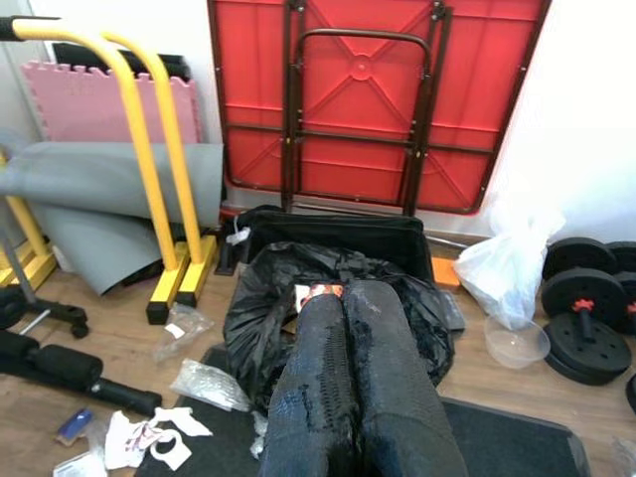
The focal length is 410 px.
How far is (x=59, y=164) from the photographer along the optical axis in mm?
1131

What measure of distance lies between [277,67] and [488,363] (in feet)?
3.396

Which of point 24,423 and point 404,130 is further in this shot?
point 404,130

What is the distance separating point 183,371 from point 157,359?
8.2 centimetres

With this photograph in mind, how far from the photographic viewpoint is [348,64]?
3.729ft

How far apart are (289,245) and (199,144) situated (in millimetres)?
467

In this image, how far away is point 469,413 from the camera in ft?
3.282

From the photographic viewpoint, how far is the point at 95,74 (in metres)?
1.252

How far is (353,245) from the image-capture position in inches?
44.86

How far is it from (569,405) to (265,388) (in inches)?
30.68

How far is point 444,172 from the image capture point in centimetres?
128.2

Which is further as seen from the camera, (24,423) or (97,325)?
(97,325)

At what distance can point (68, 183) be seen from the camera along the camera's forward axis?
3.664 feet

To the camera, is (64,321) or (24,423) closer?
(24,423)

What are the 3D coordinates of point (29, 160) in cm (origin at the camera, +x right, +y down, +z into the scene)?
(-82.3, -22.2, 112.6)

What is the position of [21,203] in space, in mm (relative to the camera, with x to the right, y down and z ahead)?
(-891, -107, 1187)

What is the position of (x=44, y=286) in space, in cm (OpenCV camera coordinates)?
(-89.4, 15.2, 129.0)

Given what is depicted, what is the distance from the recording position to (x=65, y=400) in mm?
987

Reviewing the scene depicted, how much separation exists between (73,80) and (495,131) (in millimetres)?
1317

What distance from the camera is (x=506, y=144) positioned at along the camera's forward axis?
1274 millimetres

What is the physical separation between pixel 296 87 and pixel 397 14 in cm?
32.8
